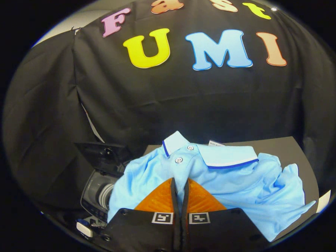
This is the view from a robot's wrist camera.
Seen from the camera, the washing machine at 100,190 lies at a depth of 17.2 inches.
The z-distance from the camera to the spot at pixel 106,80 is 31.4 inches.
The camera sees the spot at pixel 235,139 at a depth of 33.9 inches.
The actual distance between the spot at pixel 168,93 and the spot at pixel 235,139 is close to 25.9 inches.
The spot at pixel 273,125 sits 26.6 inches from the camera.
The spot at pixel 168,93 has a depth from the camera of 32.1 inches.
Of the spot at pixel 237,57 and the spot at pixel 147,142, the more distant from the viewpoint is the spot at pixel 147,142.
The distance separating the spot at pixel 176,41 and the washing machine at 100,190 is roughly 40.9 inches.
